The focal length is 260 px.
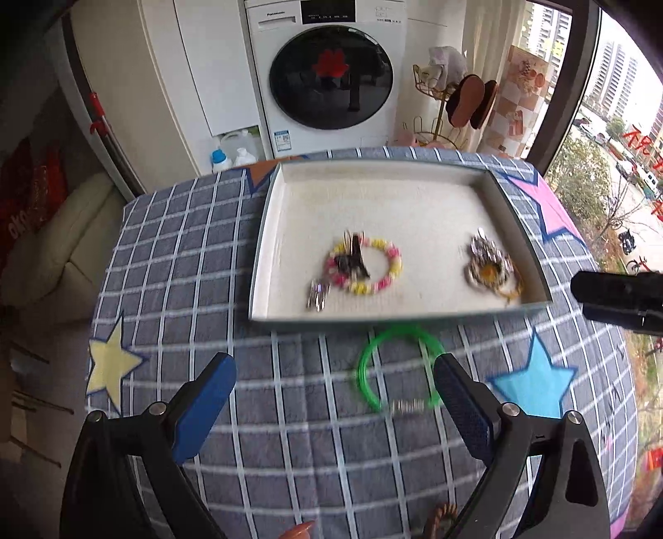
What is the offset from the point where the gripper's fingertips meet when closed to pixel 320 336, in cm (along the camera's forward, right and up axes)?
(9.0, -1.2, -1.2)

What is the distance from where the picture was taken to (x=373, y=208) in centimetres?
29.1

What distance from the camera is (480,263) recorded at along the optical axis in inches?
9.55

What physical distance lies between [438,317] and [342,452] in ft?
0.436

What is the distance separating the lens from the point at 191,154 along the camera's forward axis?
2.399 feet

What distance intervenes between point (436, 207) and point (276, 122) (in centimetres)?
97.1

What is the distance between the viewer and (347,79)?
77.6cm

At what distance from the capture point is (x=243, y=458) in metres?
0.168

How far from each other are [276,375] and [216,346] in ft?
0.216

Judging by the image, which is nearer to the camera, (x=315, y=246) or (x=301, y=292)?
(x=301, y=292)

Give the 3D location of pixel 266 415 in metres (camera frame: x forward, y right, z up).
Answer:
(0.188, -0.057, -0.110)

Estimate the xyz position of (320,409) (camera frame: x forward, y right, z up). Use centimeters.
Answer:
(19.1, -1.1, -10.2)

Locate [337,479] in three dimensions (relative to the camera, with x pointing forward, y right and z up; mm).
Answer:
(160, 3, -156)

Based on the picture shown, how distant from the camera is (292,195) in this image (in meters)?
0.308

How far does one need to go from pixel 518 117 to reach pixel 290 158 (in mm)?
754

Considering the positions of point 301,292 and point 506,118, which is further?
point 506,118

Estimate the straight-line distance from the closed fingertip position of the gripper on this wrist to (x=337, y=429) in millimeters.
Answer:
97

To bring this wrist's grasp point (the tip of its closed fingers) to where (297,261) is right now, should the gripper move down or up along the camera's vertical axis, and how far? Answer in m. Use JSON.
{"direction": "up", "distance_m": 0.057}

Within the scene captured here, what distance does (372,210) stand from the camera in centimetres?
28.9

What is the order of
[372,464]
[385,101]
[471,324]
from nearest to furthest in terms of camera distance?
[372,464]
[471,324]
[385,101]

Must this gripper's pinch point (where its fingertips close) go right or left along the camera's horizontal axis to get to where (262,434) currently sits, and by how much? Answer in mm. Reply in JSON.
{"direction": "left", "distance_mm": 59}

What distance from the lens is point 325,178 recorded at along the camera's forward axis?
31.7 centimetres

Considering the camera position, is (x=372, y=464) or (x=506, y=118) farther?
(x=506, y=118)

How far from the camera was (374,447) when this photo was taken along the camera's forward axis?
0.566ft

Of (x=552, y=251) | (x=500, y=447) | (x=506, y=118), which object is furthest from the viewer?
(x=506, y=118)

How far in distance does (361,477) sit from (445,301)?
0.176 metres

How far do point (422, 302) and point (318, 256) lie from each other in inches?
4.43
